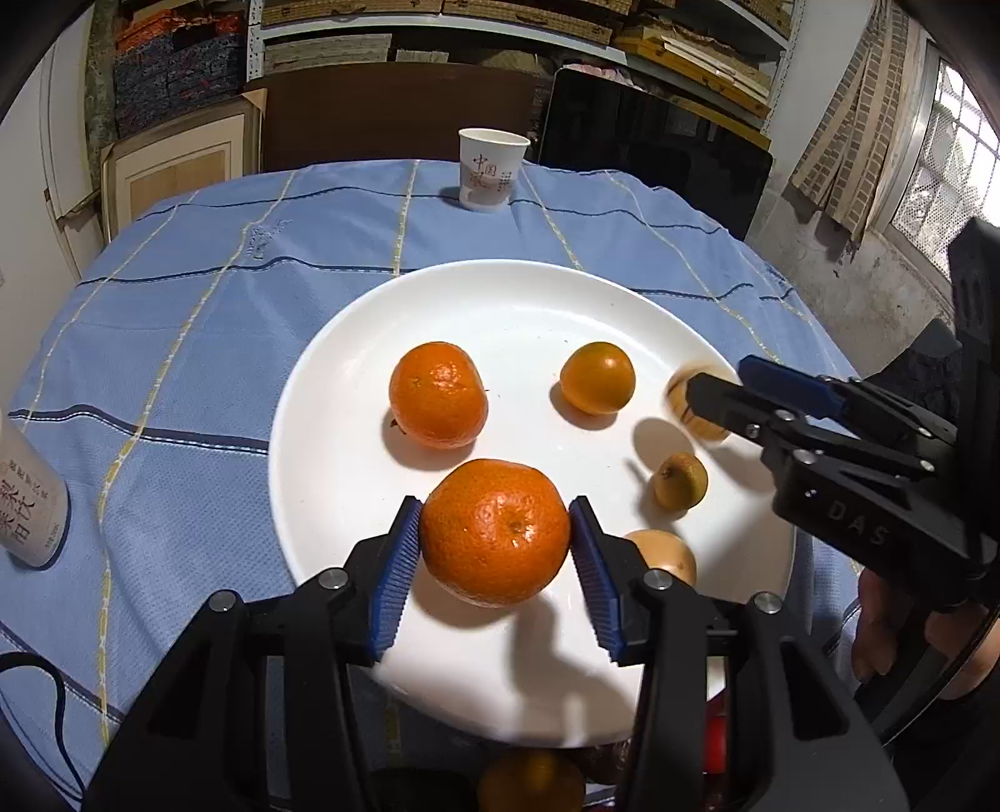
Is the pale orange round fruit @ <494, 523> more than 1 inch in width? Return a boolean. True
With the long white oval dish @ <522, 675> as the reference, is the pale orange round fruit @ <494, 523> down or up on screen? Up.
